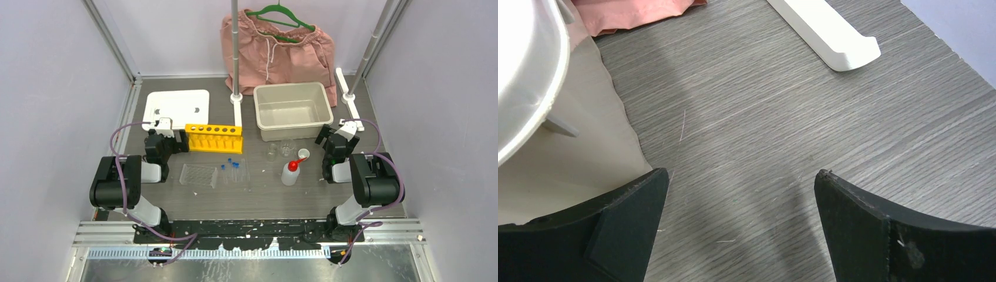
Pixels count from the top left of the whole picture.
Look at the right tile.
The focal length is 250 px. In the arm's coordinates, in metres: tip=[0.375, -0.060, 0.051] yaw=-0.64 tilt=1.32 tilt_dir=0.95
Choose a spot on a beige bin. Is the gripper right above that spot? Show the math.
Beige bin: pixel (521, 88)
Going straight down, the gripper lands at: (743, 191)
Gap right in the picture ≈ -0.036 m
Gap up in the picture ≈ -0.015 m (measured parallel to the ground, though from here the point appears above the landing spot)
Picture right, in the arm's axes = (cos(yaw), sin(yaw)) = (cos(-0.64), sin(-0.64)) = (0.802, -0.597)
Picture up, in the arm's axes = (-sin(yaw), cos(yaw)) = (0.597, 0.802)
Move = gap right × picture right + gap up × picture up = -0.036 × (0.802, -0.597) + (-0.015) × (0.597, 0.802) = (-0.038, 0.009) m
New position = tip + move = (0.375, -0.060) + (-0.038, 0.009) = (0.337, -0.051) m
Length of the move = √((-0.038)² + 0.009²) = 0.039 m
Lined up (within 0.02 m)? 0.039 ≥ 0.02, so no
